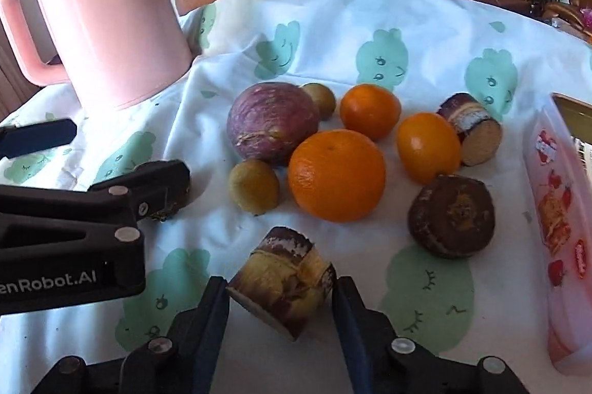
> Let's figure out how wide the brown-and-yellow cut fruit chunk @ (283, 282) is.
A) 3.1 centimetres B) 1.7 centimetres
A
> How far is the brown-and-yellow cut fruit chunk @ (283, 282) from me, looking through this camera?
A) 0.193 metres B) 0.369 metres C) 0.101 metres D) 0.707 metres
C
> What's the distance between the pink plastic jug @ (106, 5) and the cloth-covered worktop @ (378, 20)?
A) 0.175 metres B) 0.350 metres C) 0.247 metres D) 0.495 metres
C
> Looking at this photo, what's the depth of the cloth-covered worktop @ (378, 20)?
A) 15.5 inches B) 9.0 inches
B
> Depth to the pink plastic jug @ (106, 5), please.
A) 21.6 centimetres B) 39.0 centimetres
A
